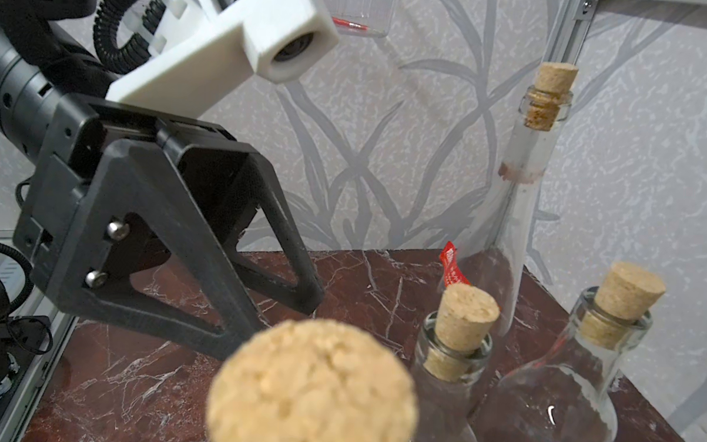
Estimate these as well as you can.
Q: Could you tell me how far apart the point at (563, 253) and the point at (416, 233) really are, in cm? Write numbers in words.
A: Twenty-five centimetres.
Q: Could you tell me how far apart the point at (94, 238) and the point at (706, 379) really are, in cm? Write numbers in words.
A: Sixty-one centimetres.
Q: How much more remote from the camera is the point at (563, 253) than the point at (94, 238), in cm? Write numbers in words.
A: Fifty-six centimetres.
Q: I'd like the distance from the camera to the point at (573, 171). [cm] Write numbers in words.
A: Sixty-eight centimetres.
